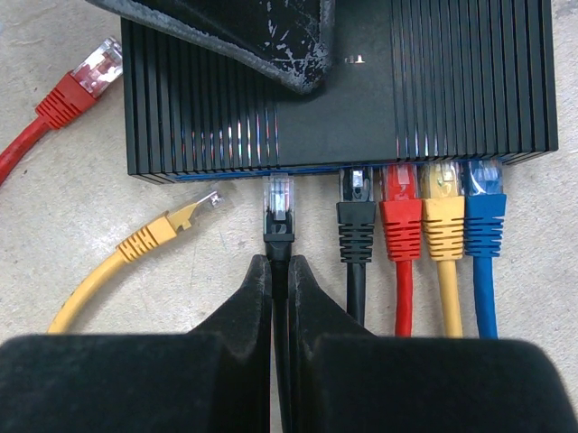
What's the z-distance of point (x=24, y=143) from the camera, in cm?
15.6
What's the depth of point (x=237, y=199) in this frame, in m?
0.155
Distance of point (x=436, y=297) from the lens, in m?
0.151
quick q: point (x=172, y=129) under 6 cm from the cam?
no
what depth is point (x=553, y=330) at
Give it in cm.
14.9
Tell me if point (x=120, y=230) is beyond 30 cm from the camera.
no
